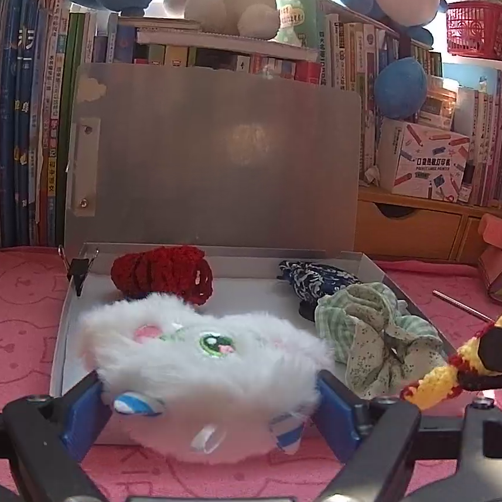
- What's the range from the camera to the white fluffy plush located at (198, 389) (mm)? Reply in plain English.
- The white fluffy plush located at (198, 389) is at a depth of 118 mm.
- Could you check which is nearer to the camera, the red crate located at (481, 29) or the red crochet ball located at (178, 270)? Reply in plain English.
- Between the red crate located at (481, 29) and the red crochet ball located at (178, 270), the one more in the foreground is the red crochet ball.
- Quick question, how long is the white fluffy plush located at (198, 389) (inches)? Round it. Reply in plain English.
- The estimated length of the white fluffy plush located at (198, 389) is 3 in.
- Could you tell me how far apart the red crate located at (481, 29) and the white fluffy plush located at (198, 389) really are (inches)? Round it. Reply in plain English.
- The white fluffy plush located at (198, 389) lies at a distance from the red crate located at (481, 29) of about 27 in.
